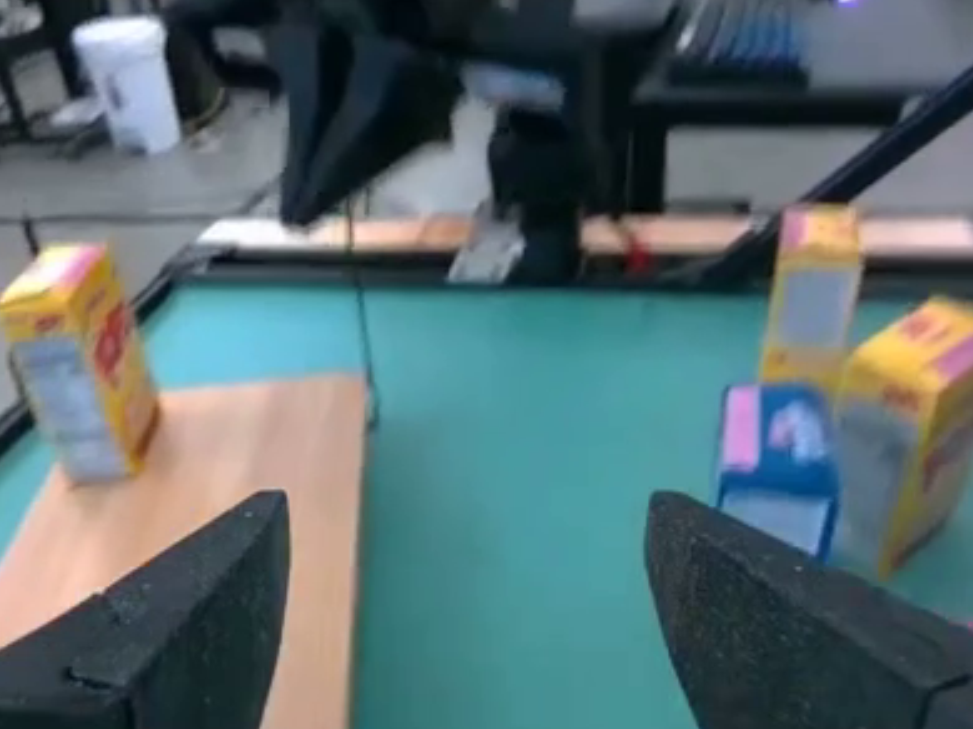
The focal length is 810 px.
Input: If the robot picked up the yellow box at (66, 313), which horizontal direction would it need to carry it to reach the small blue cardboard cereal box at (774, 473)?
Output: right
Input: The yellow box at (66, 313) won't move. To reach it, does the small blue cardboard cereal box at (774, 473) go up or down in the image?
Output: up
